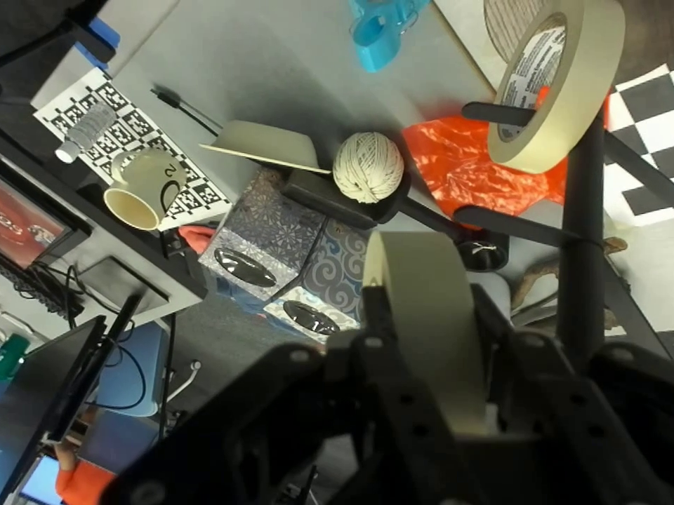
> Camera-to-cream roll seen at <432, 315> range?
approx. 16cm
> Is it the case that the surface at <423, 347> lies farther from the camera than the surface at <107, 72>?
no
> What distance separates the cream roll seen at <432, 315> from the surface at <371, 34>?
approx. 33cm
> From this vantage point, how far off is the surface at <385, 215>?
approx. 62cm
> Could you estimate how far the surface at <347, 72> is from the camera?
approx. 56cm
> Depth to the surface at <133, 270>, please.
approx. 116cm
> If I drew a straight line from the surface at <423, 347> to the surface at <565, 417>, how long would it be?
approx. 6cm
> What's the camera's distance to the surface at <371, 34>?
approx. 42cm
